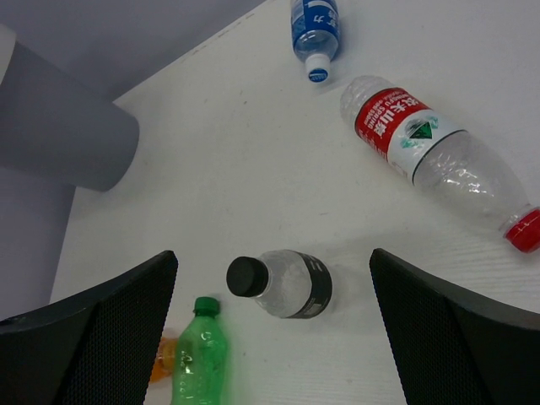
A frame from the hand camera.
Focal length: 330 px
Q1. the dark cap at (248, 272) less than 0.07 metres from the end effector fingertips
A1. nope

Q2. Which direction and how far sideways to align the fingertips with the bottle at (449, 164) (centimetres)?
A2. right: 14.3 centimetres

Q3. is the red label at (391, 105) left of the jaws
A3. nope

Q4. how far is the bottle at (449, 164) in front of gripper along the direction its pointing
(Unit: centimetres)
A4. 11.9 centimetres

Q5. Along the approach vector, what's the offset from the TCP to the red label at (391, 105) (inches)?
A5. 7.6 inches

